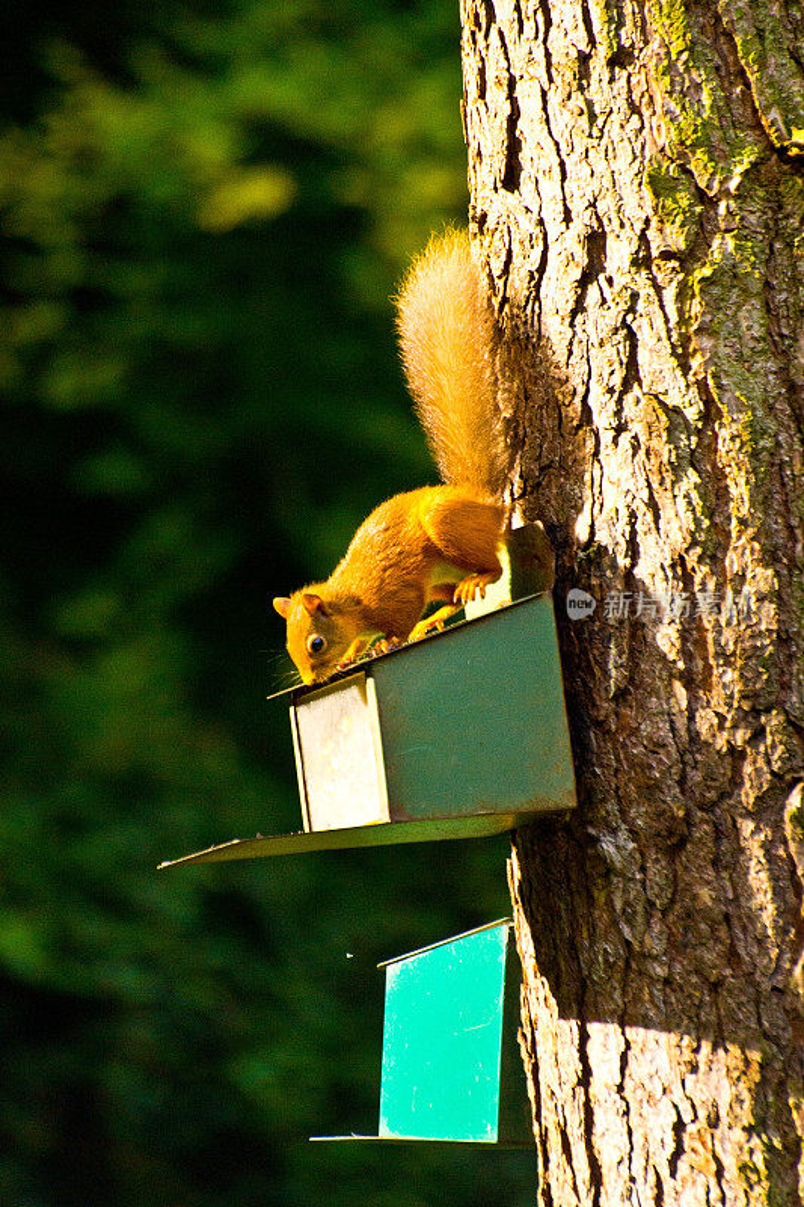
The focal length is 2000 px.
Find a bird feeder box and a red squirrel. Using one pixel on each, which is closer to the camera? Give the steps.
Bird feeder box: at (430, 740), depth ≈ 124.1 cm
Red squirrel: at (427, 516), depth ≈ 138.4 cm
Compare the depths: 124.1 < 138.4
Closer: bird feeder box
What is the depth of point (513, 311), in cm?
134.8
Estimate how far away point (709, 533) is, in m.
1.23
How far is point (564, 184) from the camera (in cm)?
129.5
